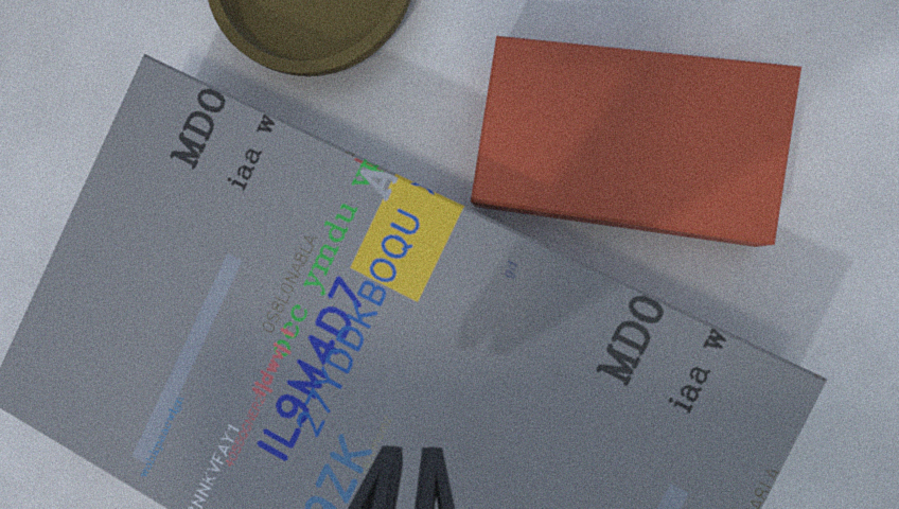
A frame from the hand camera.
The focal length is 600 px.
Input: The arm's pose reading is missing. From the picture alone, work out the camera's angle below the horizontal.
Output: Approximately 82 degrees
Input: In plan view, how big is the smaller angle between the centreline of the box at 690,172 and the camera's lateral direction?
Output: Approximately 9 degrees
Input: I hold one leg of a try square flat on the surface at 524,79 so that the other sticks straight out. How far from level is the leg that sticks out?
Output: Approximately 90 degrees
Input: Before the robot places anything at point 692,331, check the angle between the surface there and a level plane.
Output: Approximately 0 degrees
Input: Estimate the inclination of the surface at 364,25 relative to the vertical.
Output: Approximately 90 degrees
